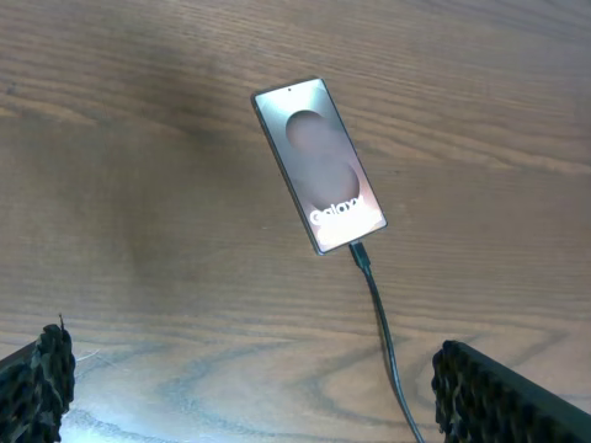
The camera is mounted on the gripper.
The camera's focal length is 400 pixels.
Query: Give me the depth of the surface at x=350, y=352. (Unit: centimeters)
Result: 35.6 cm.
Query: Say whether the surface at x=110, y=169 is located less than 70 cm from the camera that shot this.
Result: Yes.
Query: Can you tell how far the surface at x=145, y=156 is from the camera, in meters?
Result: 0.332 m.
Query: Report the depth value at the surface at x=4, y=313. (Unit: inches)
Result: 10.7 in.
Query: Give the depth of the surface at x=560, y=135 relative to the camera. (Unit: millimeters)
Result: 509 mm.
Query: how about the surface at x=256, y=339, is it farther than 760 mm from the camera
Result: No.
